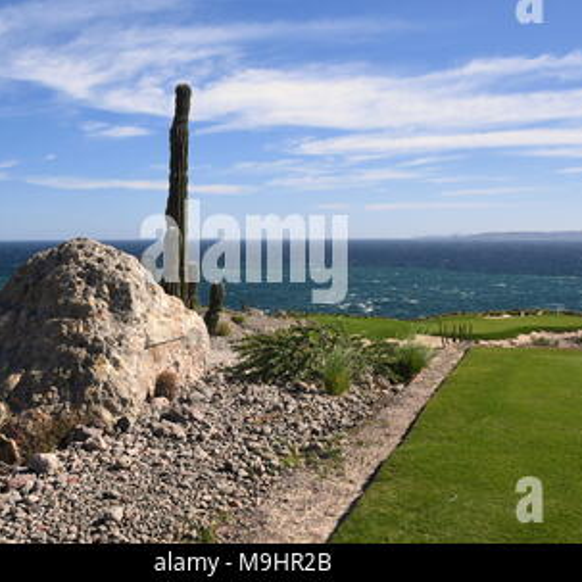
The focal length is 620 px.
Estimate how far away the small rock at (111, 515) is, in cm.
672.3
